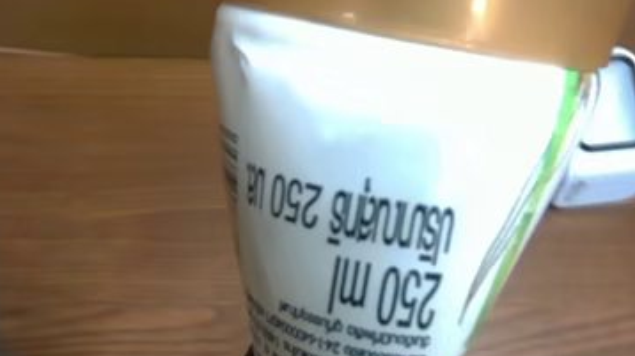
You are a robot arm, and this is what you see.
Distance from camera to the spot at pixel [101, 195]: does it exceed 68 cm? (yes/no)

No

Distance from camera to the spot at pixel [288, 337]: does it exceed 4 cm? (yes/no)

Yes

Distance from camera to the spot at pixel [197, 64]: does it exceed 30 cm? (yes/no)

Yes

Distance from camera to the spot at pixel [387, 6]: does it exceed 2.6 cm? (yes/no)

Yes

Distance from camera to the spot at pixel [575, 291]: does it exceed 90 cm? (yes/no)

No

